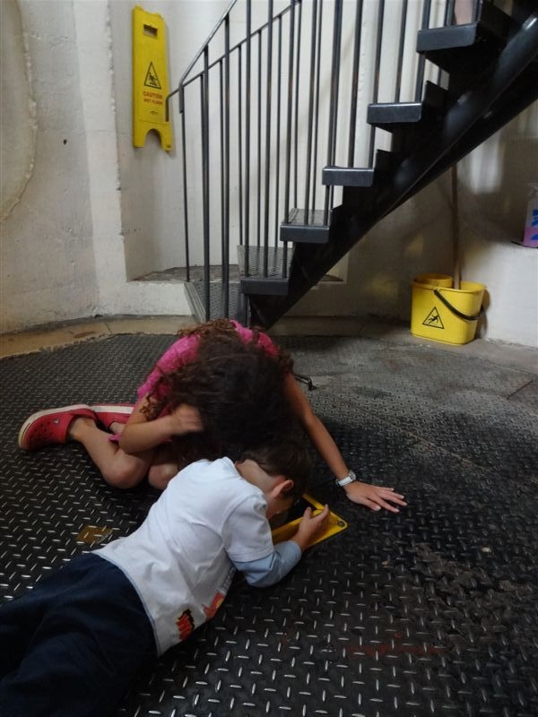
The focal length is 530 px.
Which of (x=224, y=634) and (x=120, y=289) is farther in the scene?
(x=120, y=289)

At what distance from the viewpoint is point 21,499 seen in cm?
165

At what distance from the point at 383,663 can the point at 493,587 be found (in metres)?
0.40

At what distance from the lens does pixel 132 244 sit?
146 inches

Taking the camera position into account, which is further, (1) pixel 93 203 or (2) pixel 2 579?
(1) pixel 93 203

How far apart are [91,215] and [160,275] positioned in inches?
27.0

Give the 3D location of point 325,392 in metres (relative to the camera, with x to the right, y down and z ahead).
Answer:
(0.27, 0.16, 2.51)

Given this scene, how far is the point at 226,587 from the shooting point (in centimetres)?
125

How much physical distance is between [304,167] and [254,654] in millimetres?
3438

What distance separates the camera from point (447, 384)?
8.61ft

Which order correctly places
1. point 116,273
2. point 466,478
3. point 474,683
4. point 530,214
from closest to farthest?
point 474,683 → point 466,478 → point 530,214 → point 116,273

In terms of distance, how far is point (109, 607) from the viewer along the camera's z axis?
1024 millimetres

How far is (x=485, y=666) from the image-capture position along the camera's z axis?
114cm

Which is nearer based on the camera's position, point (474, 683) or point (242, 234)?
point (474, 683)

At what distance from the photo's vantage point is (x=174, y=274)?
156 inches

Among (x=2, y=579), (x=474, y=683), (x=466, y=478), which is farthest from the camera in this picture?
(x=466, y=478)

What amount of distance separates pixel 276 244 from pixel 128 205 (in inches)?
43.3

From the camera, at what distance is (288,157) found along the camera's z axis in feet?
8.32

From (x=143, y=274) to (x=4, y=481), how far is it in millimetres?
2418

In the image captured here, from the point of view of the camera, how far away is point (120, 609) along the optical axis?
1.03 metres

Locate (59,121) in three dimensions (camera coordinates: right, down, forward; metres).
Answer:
(-1.26, -1.43, 3.16)

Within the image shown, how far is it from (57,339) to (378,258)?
2.15 meters

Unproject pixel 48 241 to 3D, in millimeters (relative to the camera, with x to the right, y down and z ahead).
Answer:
(-1375, -731, 3289)
